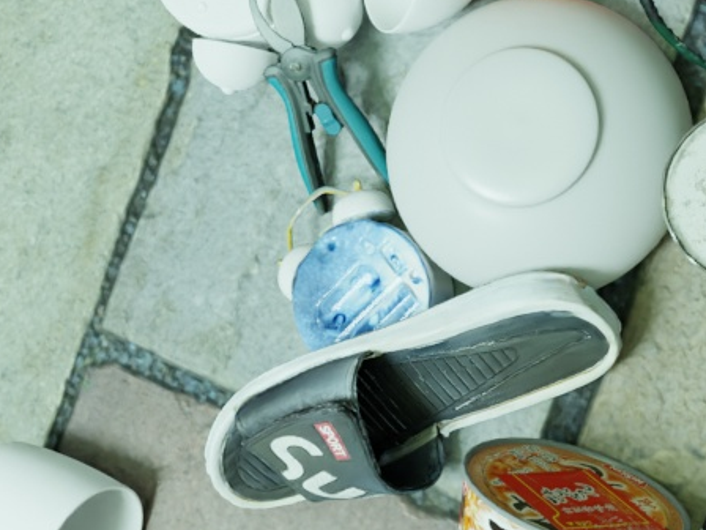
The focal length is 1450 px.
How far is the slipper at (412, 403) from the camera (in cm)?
80.2
